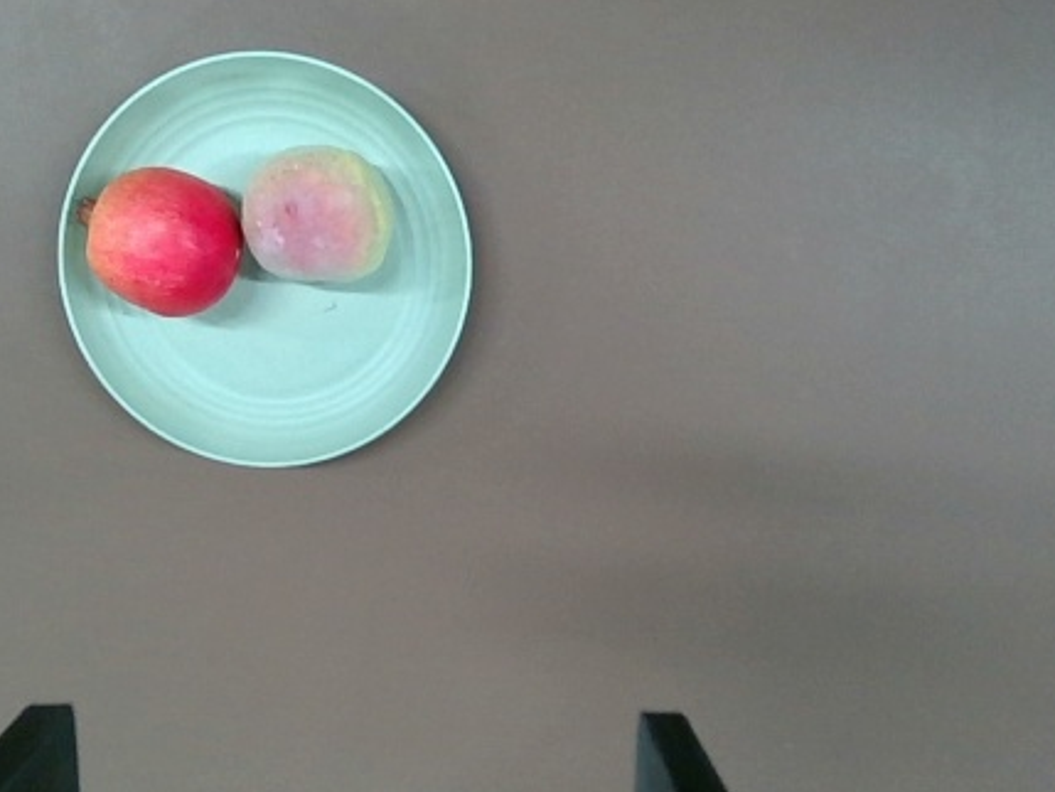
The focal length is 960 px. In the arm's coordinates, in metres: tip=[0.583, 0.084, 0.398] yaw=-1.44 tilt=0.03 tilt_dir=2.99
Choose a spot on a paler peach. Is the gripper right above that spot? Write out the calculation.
Paler peach: pixel (318, 217)
Spot straight below the gripper: (409, 390)
Offset right in the picture ≈ -0.044 m
Offset up in the picture ≈ 0.096 m
Picture right, in the arm's axes = (cos(yaw), sin(yaw)) = (cos(-1.44), sin(-1.44)) = (0.130, -0.991)
Picture up, in the arm's axes = (-sin(yaw), cos(yaw)) = (0.991, 0.130)
Move = offset right × picture right + offset up × picture up = -0.044 × (0.130, -0.991) + 0.096 × (0.991, 0.130) = (0.089, 0.056) m
Target = tip + move = (0.583, 0.084) + (0.089, 0.056) = (0.672, 0.140) m
Length of the move = √(0.089² + 0.056²) = 0.105 m
Lined up (within 0.02 m)? 0.105 ≥ 0.02, so no
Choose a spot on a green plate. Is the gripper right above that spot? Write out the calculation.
Green plate: pixel (276, 382)
Spot straight below the gripper: (409, 390)
Offset right in the picture ≈ -0.078 m
Offset up in the picture ≈ 0.003 m
Picture right, in the arm's axes = (cos(yaw), sin(yaw)) = (cos(-1.44), sin(-1.44)) = (0.130, -0.991)
Picture up, in the arm's axes = (-sin(yaw), cos(yaw)) = (0.991, 0.130)
Move = offset right × picture right + offset up × picture up = -0.078 × (0.130, -0.991) + 0.003 × (0.991, 0.130) = (-0.007, 0.078) m
Target = tip + move = (0.583, 0.084) + (-0.007, 0.078) = (0.576, 0.162) m
Length of the move = √((-0.007)² + 0.078²) = 0.078 m
Lined up (within 0.02 m)? 0.078 ≥ 0.02, so no
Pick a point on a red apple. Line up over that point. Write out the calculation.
Red apple: pixel (163, 239)
Spot straight below the gripper: (409, 390)
Offset right in the picture ≈ -0.122 m
Offset up in the picture ≈ 0.086 m
Picture right, in the arm's axes = (cos(yaw), sin(yaw)) = (cos(-1.44), sin(-1.44)) = (0.130, -0.991)
Picture up, in the arm's axes = (-sin(yaw), cos(yaw)) = (0.991, 0.130)
Move = offset right × picture right + offset up × picture up = -0.122 × (0.130, -0.991) + 0.086 × (0.991, 0.130) = (0.069, 0.132) m
Target = tip + move = (0.583, 0.084) + (0.069, 0.132) = (0.652, 0.216) m
Length of the move = √(0.069² + 0.132²) = 0.149 m
Already lined up (within 0.02 m)? 0.149 ≥ 0.02, so no
